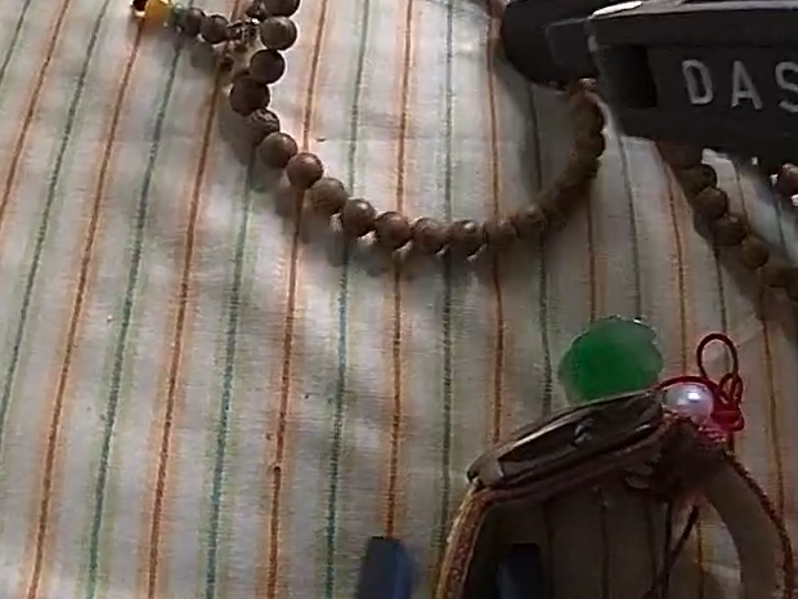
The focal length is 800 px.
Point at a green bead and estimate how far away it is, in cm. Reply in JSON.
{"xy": [618, 357], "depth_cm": 14.1}
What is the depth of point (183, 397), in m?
0.125
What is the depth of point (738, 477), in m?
0.120
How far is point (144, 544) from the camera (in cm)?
11.6
